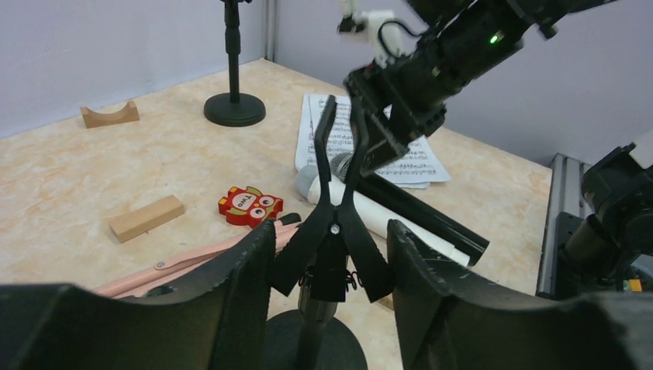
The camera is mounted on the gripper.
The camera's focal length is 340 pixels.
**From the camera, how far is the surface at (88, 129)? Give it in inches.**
20.5 in

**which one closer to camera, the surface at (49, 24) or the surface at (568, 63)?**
The surface at (49, 24)

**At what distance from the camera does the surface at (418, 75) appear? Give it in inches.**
12.3 in

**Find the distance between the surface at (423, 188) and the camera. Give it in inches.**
20.2 in

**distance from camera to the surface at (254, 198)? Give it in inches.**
16.6 in

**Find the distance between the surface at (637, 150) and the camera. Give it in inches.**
13.3 in

